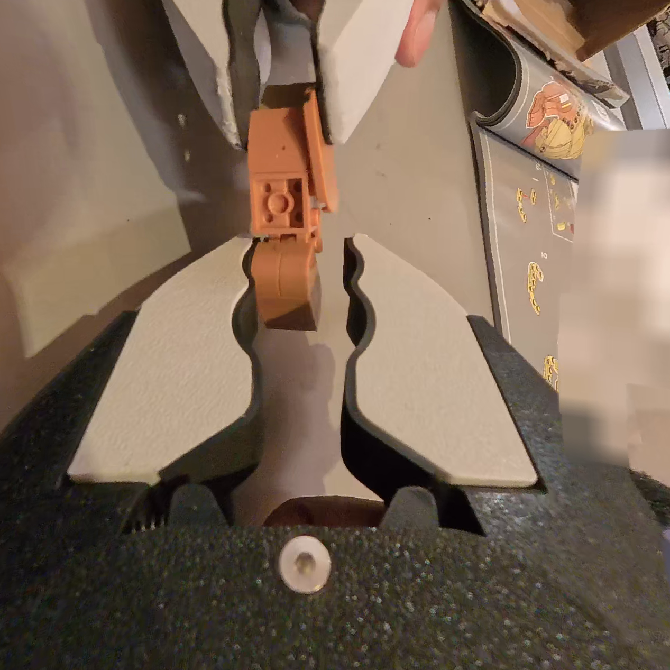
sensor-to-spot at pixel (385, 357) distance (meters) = 0.086
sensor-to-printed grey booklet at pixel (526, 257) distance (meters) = 0.264
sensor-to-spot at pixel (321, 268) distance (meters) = 0.176
